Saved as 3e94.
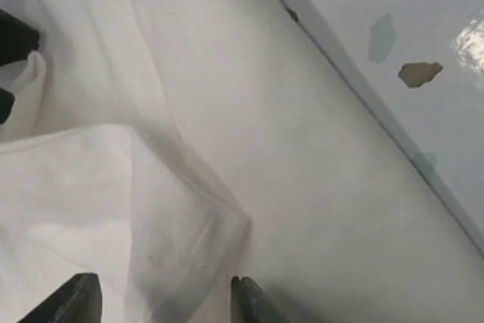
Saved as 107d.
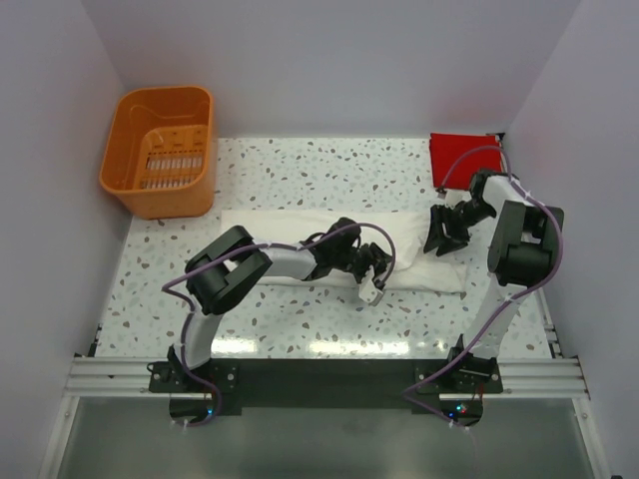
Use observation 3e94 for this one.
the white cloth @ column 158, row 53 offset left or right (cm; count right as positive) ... -0.3
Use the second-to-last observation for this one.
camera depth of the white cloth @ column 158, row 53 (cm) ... 17.0
